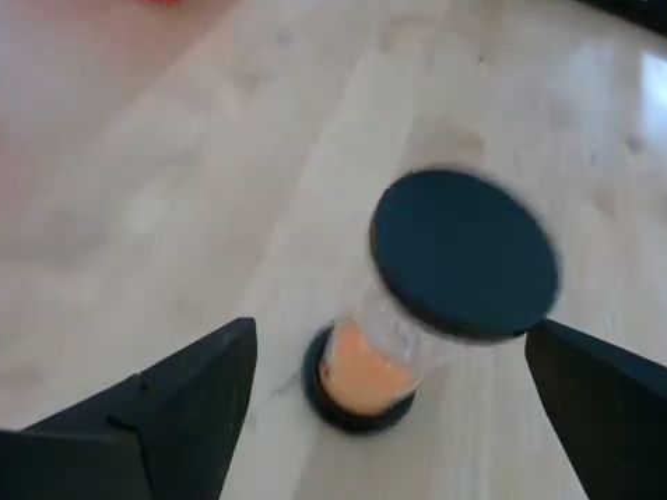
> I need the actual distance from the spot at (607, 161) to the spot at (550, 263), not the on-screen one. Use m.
0.259 m
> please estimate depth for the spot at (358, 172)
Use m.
0.246 m
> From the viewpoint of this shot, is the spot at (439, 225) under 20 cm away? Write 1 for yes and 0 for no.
1
